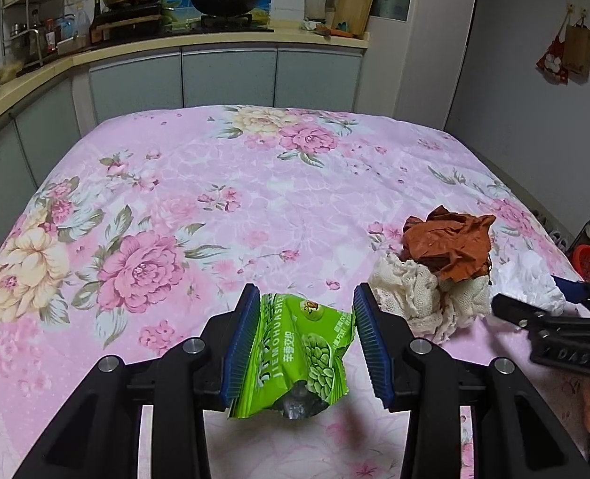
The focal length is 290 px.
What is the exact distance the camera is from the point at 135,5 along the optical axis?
2.409ft

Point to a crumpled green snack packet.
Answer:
[300,356]

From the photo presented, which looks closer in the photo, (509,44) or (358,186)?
(358,186)

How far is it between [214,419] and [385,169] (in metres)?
0.32

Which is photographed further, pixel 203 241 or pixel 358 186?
pixel 358 186

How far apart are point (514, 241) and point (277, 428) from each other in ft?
0.98

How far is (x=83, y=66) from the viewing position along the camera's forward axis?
2.269ft

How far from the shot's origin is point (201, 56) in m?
0.85

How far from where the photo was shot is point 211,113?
0.39m

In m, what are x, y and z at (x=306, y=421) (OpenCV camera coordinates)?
(0.005, 0.102, 0.138)

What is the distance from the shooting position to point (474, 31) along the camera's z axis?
155.4cm

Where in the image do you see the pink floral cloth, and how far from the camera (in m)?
(192, 192), 0.272 m

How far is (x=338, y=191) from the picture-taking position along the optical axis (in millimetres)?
297

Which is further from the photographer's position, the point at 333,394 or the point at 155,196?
the point at 155,196

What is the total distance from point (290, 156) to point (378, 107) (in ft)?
2.99

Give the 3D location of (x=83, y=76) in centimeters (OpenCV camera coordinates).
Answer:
(-78.0, -57.2, 71.9)

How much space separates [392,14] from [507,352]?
1.15 m

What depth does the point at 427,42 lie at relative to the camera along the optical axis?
79.0cm

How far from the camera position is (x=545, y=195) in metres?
1.48
